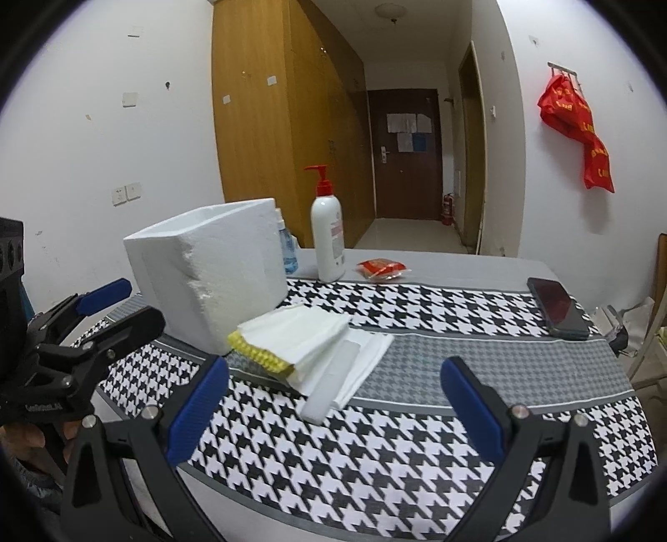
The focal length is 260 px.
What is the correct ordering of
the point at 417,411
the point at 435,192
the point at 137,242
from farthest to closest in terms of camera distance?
the point at 435,192 > the point at 137,242 > the point at 417,411

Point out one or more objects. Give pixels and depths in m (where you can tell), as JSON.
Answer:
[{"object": "blue bottle", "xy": [288, 246]}, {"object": "white strip", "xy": [329, 386], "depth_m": 0.232}, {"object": "dark phone", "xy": [557, 307]}, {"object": "pump bottle", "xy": [328, 238], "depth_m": 0.410}, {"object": "checked tablecloth", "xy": [417, 442], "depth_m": 0.174}, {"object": "red packet", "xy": [382, 268], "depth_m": 0.425}]

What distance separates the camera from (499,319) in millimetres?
298

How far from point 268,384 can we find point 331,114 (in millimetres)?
2206

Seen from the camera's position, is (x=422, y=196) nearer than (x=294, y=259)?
No

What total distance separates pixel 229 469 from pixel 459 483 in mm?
184

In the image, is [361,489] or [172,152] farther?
[172,152]

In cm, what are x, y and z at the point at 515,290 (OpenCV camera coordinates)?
(30.8, 1.2, 35.5)

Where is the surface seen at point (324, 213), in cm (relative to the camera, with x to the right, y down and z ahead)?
(-1.5, -11.1, 39.4)

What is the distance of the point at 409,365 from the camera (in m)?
0.255

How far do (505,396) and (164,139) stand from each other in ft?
5.533

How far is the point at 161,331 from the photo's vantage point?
11.8cm

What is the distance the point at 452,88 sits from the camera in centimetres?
227.1

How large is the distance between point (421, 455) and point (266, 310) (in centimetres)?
27.9

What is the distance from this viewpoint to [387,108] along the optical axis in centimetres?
302.7

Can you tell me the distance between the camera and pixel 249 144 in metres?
1.380

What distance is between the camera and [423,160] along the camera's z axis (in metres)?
3.244

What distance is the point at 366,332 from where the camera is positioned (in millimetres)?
312
